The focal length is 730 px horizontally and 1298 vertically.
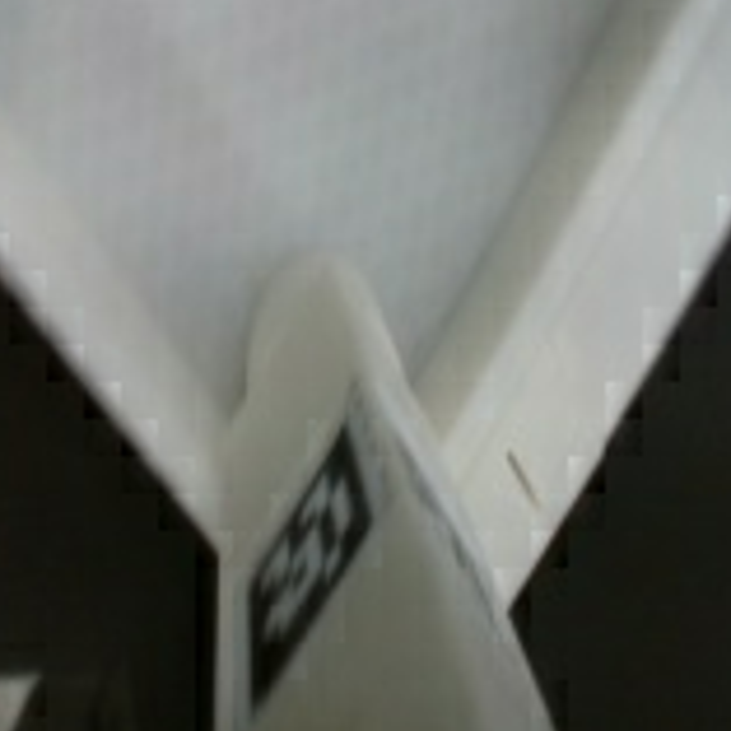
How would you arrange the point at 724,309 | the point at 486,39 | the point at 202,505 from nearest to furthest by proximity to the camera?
1. the point at 202,505
2. the point at 486,39
3. the point at 724,309

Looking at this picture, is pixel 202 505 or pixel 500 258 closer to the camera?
pixel 202 505

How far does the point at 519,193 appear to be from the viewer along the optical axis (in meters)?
0.170

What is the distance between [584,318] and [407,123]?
0.151 feet

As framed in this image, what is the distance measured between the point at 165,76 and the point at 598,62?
9.5 centimetres

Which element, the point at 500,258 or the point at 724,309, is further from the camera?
the point at 724,309

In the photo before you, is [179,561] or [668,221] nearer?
[668,221]

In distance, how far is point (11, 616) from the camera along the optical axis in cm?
17.2

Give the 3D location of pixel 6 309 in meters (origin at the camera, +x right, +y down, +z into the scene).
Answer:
(-0.076, -0.007, 0.160)

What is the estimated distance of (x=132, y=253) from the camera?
0.522ft

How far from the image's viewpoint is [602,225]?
5.89 inches

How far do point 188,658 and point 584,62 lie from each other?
12.3cm

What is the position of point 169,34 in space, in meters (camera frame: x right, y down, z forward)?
(-0.040, -0.039, 0.153)

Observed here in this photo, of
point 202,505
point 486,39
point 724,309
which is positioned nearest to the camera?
point 202,505

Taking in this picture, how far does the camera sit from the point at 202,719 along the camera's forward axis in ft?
0.607

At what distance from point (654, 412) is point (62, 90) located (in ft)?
0.484

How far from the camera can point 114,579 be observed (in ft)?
0.572

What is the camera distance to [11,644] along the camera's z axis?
0.173m

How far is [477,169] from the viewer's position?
16.9 cm

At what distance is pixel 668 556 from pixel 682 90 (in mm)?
82

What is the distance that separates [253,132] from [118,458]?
0.171 ft

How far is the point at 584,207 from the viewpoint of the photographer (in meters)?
0.148

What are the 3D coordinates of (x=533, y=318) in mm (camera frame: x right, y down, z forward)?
(35, -5, 150)
